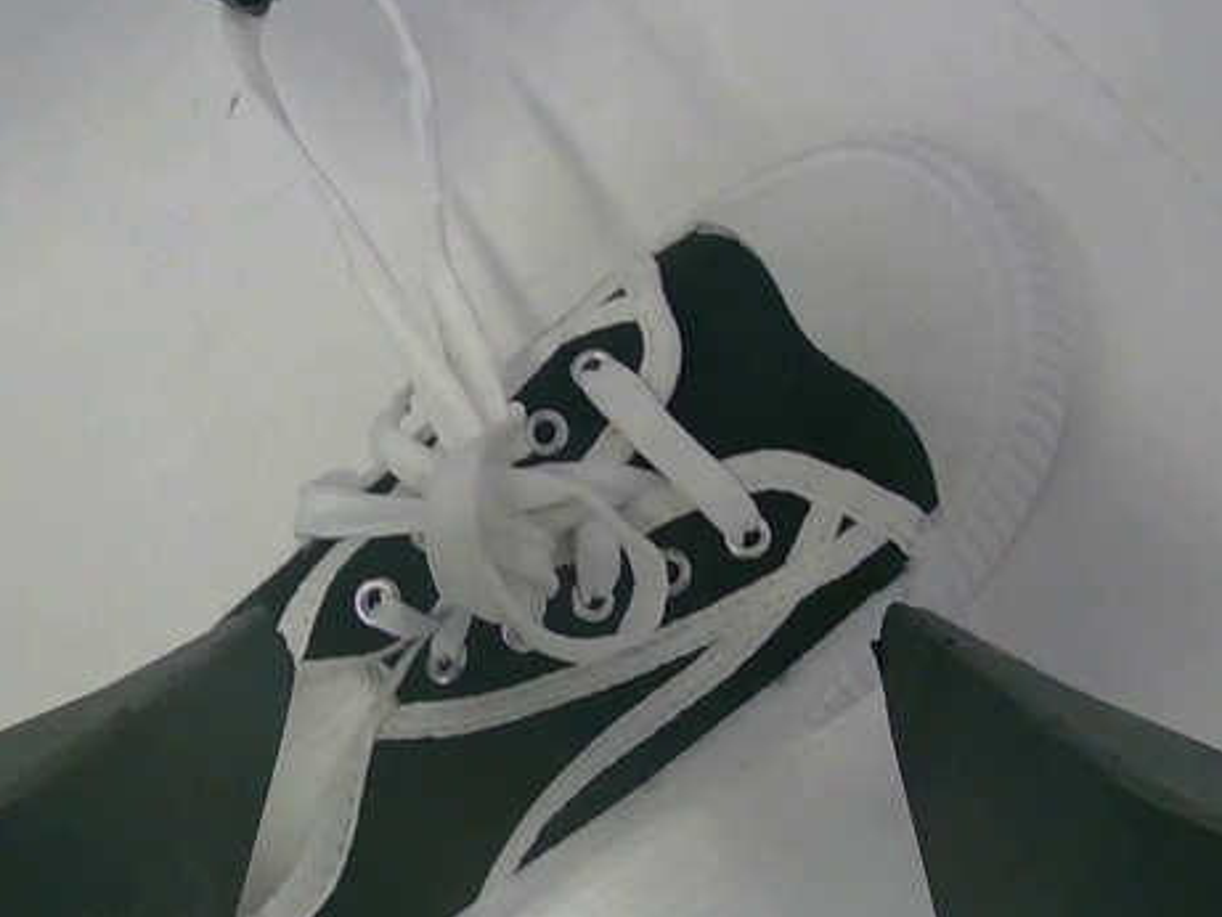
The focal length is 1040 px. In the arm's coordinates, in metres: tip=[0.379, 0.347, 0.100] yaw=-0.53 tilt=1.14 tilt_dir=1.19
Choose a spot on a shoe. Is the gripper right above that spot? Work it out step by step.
Shoe: pixel (624, 552)
Where the gripper would land: (651, 659)
Gap right in the image ≈ -0.004 m
Gap up in the image ≈ 0.019 m
Image right, in the arm's axes = (cos(yaw), sin(yaw)) = (cos(-0.53), sin(-0.53)) = (0.863, -0.506)
Image up, in the arm's axes = (-sin(yaw), cos(yaw)) = (0.506, 0.863)
Move = gap right × image right + gap up × image up = -0.004 × (0.863, -0.506) + 0.019 × (0.506, 0.863) = (0.006, 0.018) m
Target = tip + move = (0.379, 0.347) + (0.006, 0.018) = (0.385, 0.365) m
Distance to move = √(0.006² + 0.018²) = 0.019 m
Lined up (within 0.02 m)? 0.019 < 0.02, so yes
